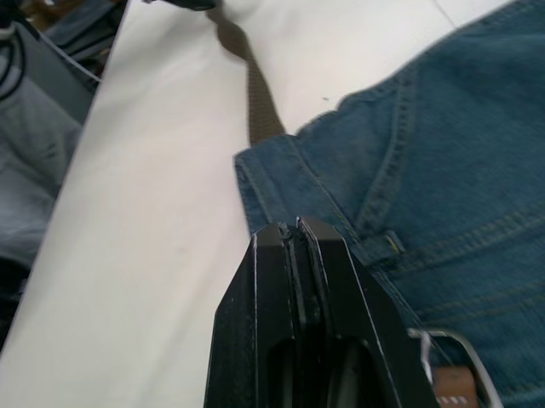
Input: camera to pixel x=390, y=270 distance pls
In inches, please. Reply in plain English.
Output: Looking through the camera, pixel x=390, y=270 is about 7.0 in away.
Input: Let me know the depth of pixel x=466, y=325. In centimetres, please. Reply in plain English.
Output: The distance from the camera to pixel x=466, y=325 is 15.3 cm.
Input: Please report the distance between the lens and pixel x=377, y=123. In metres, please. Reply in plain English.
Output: The camera sees pixel x=377, y=123 at a depth of 0.229 m.
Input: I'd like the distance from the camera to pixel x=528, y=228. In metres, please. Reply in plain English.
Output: Pixel x=528, y=228 is at a depth of 0.168 m.
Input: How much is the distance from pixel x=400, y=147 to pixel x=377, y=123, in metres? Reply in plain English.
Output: A straight line from pixel x=400, y=147 to pixel x=377, y=123 would be 0.027 m long.
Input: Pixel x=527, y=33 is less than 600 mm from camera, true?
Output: yes
